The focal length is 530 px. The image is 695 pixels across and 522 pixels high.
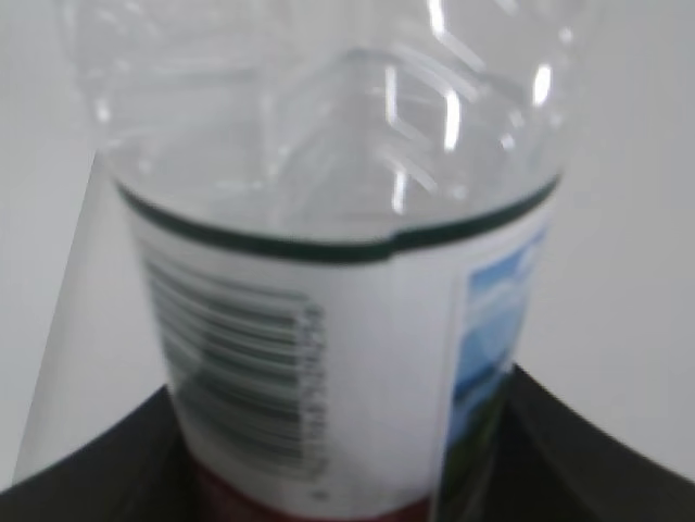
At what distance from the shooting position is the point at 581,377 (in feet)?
0.826

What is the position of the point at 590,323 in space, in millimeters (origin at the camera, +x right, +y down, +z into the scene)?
(114, 39, 255)

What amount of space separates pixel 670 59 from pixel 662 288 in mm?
113

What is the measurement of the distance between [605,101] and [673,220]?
6.7cm

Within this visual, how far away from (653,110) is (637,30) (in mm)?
44

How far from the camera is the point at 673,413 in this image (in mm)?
240

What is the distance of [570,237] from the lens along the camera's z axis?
0.263 metres

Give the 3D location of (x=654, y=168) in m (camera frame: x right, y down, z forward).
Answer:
(0.145, -0.035, 0.257)

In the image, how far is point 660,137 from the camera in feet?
0.846

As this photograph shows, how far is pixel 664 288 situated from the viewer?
0.810ft

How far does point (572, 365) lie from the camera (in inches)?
10.00

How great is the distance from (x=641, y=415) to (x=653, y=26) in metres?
0.190

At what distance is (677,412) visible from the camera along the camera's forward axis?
0.240m

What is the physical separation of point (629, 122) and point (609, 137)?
0.011m

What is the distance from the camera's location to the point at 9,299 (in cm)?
27.3

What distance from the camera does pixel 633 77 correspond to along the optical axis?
266 mm

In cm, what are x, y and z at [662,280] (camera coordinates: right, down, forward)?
(14.4, 1.8, 24.8)
